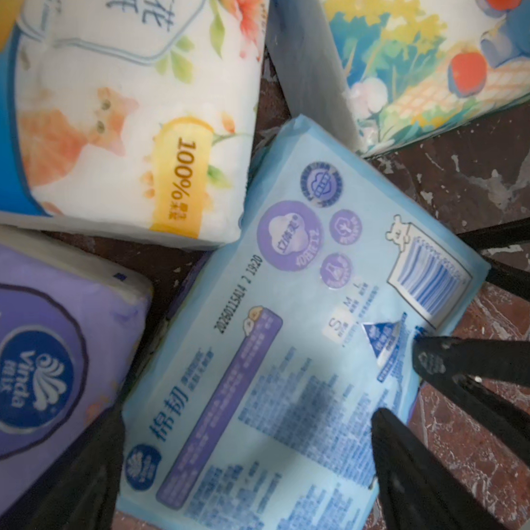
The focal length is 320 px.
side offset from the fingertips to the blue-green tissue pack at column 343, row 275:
right by 32 millimetres
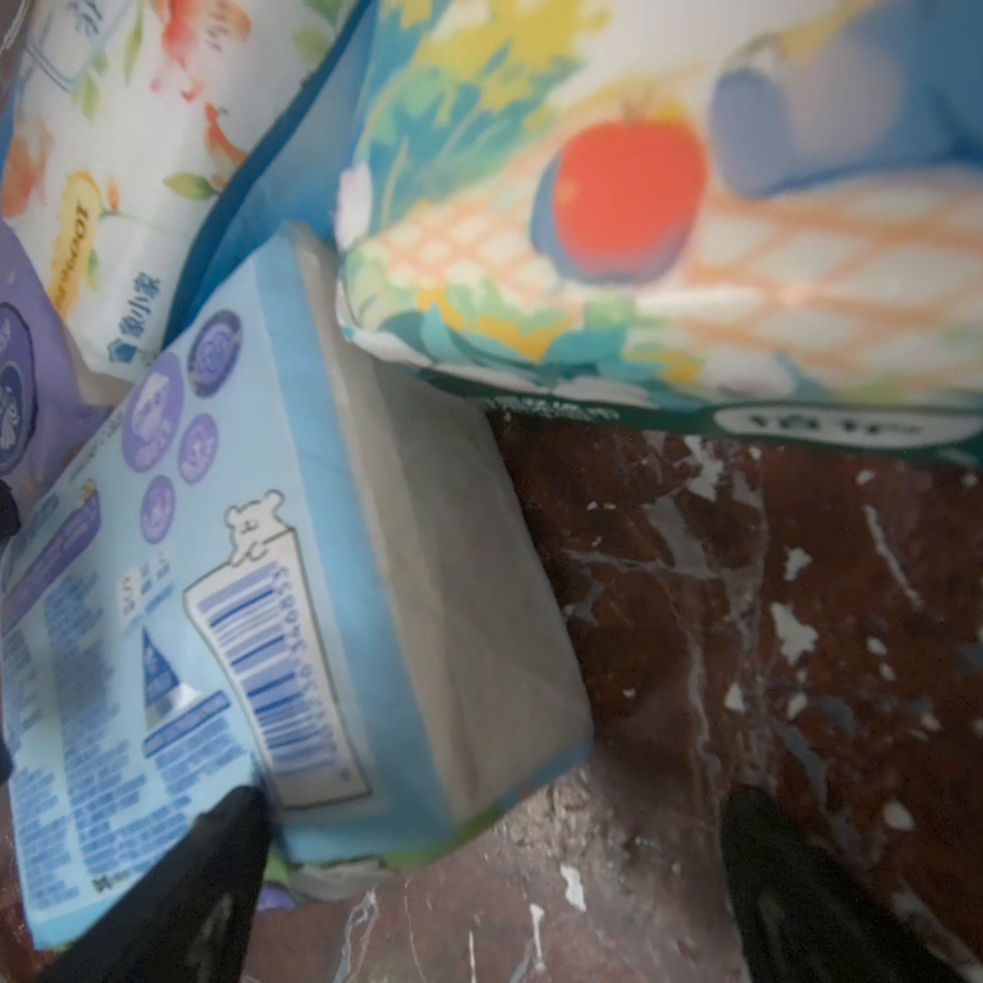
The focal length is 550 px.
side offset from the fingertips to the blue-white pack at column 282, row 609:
left by 32 millimetres
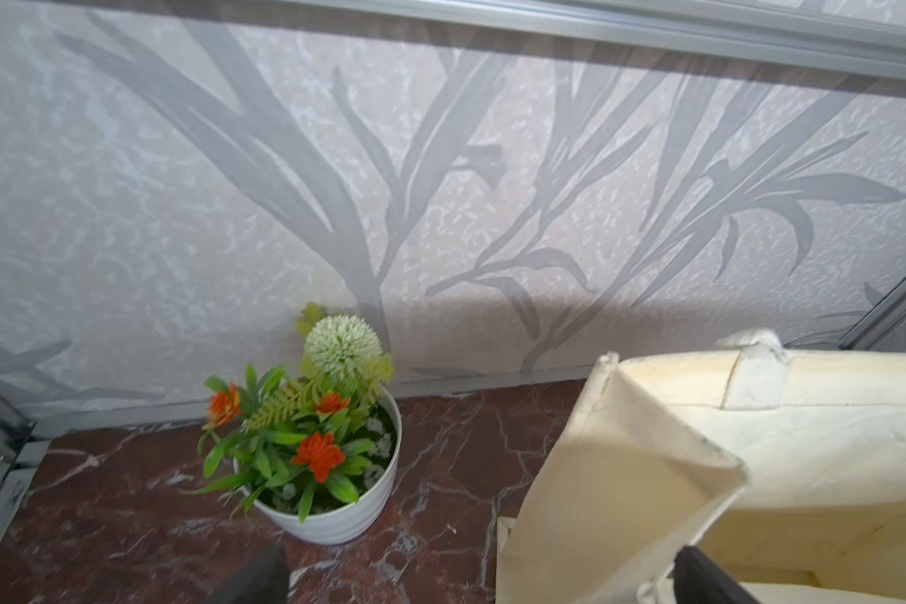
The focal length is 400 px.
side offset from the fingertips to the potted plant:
left by 119 millimetres
